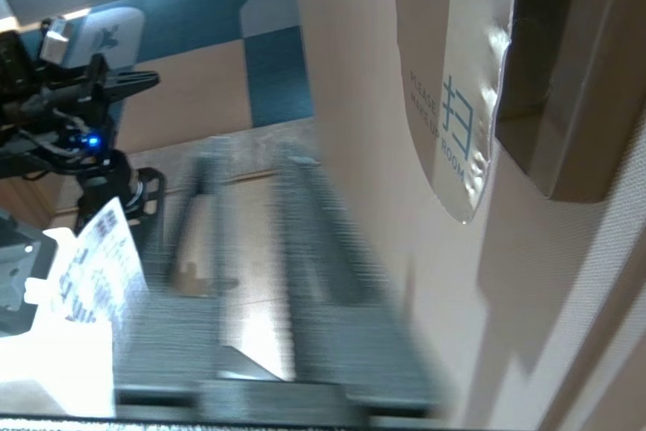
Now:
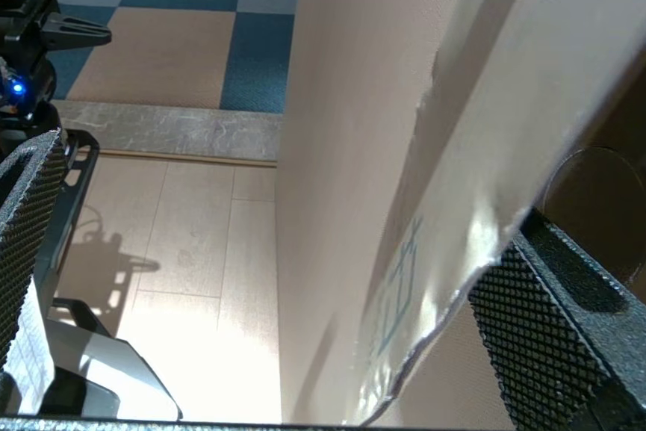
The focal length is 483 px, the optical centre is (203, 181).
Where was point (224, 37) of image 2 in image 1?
[238, 63]
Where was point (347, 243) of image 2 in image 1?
[401, 187]
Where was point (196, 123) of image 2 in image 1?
[235, 146]
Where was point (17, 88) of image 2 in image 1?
[92, 141]
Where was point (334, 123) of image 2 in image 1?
[362, 97]
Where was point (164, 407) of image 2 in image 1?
hidden
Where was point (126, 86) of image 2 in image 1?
[162, 131]
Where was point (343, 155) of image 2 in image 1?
[377, 119]
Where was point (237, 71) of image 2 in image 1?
[259, 89]
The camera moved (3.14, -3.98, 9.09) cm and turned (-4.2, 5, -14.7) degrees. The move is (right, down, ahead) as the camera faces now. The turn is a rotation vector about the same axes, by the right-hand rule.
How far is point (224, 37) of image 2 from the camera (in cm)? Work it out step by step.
Same point in image 1: (238, 63)
Lens distortion: small
With the camera's turn undone = (238, 63) rotated by (4.2, -5, 14.7) degrees = (230, 33)
Shift in x = 230 - 224 = 6 px, too small to triangulate
Estimated depth ≈ 194.0 cm
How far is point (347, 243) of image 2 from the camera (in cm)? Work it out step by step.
Same point in image 1: (401, 187)
Lens distortion: small
With the camera's turn undone = (401, 187) rotated by (4.2, -5, 14.7) degrees = (350, 195)
Shift in y = 195 - 243 = -48 px
Pixels from centre = 195 - 181 = 14 px
Depth = (focal length × move down - pixels from centre × move ahead) / shift = (483 × (-3.98) - 14 × 9.09) / (-48) = (-1922.34 - 127.26) / (-48) = -2049.6 / (-48) = 42.7 cm
